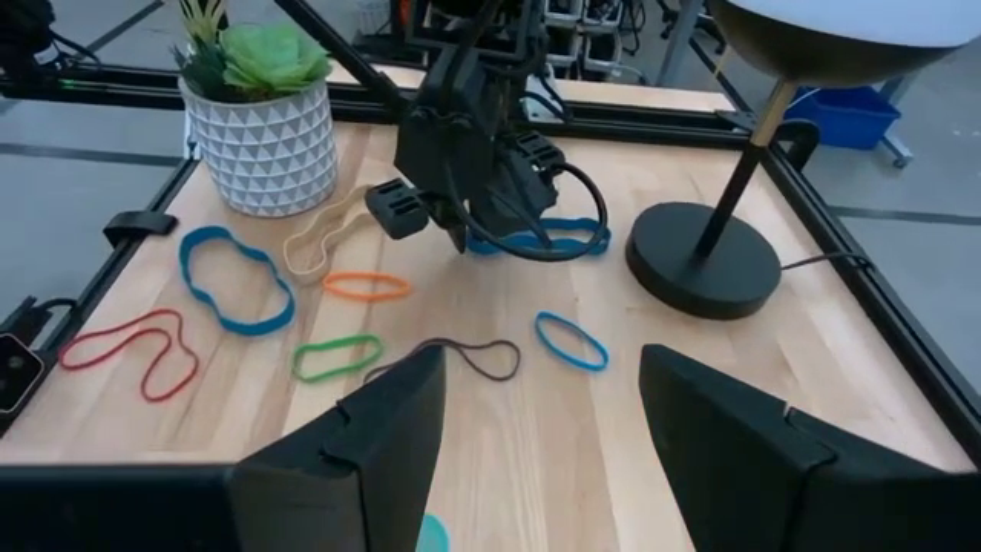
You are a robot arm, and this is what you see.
Would the white pot @ column 267, row 146 have to shift to the right or to the left to be centred horizontally in the shot?
Right.
With the lamp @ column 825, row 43 as the goal, is the required motion of the white pot @ column 267, row 146 to the left or to the right in the image?
Right.
Benchmarked against the white pot @ column 267, row 146, is the lamp farther or closer from the viewer's standpoint?
Closer.
